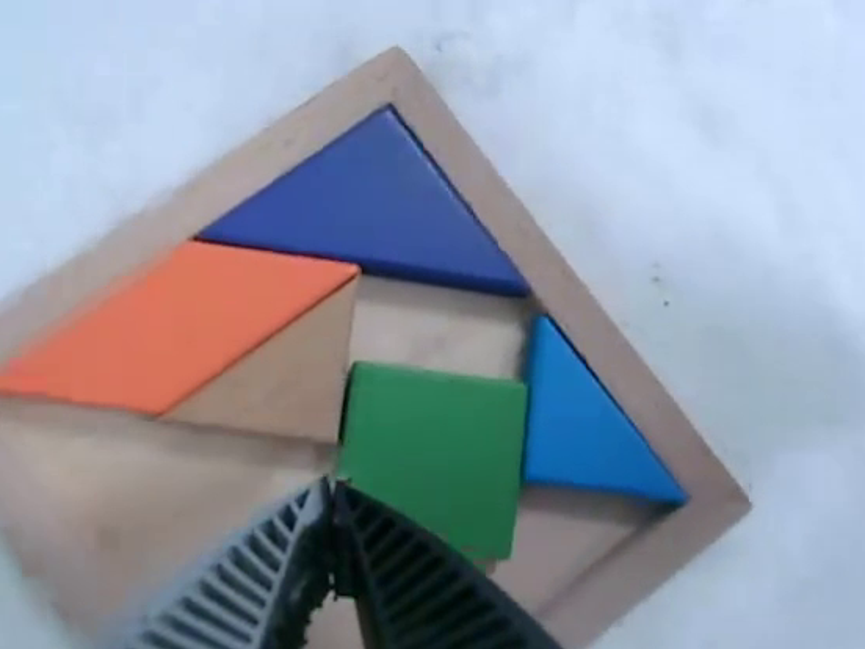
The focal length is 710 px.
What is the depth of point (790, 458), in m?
0.153
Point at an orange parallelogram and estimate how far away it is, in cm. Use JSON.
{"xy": [168, 322], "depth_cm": 13.5}
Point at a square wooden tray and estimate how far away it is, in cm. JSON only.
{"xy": [561, 300], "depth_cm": 14.4}
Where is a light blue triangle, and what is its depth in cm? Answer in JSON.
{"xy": [577, 430], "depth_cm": 14.0}
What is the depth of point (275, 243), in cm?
13.8
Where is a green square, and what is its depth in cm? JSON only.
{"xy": [437, 449], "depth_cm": 13.6}
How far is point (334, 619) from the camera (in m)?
0.140
